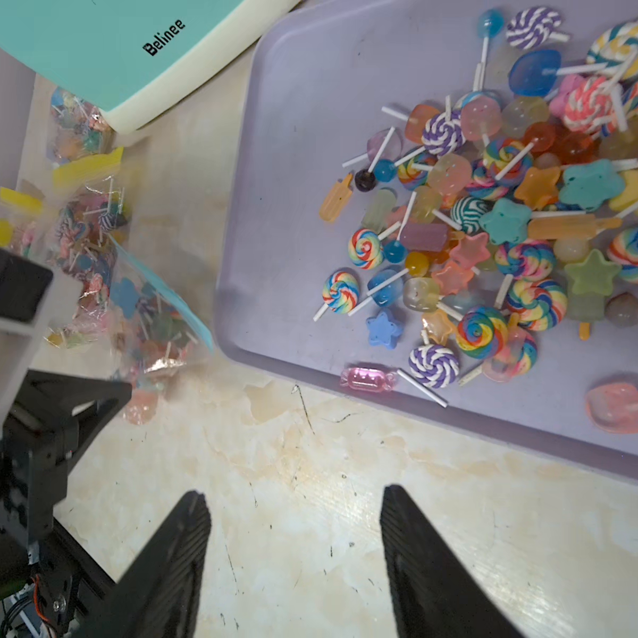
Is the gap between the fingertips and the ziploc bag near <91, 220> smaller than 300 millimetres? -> nope
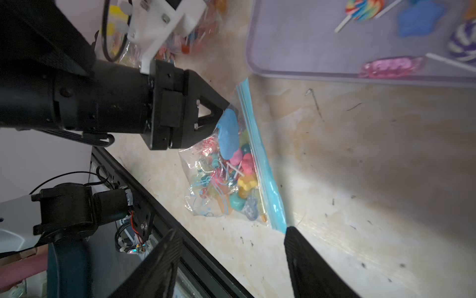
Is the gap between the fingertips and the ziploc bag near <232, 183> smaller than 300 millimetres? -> yep
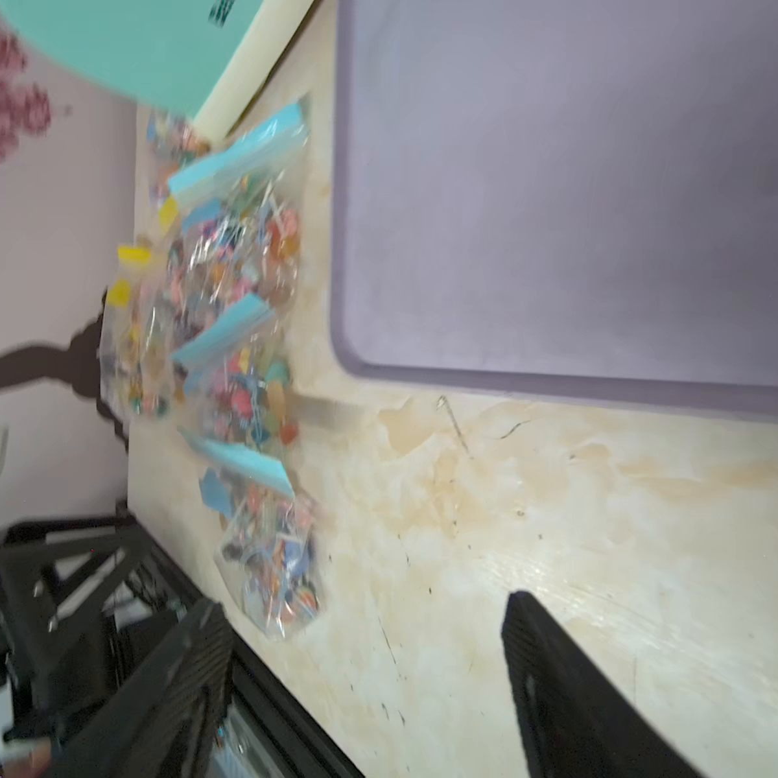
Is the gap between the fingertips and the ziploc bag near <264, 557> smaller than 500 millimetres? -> yep
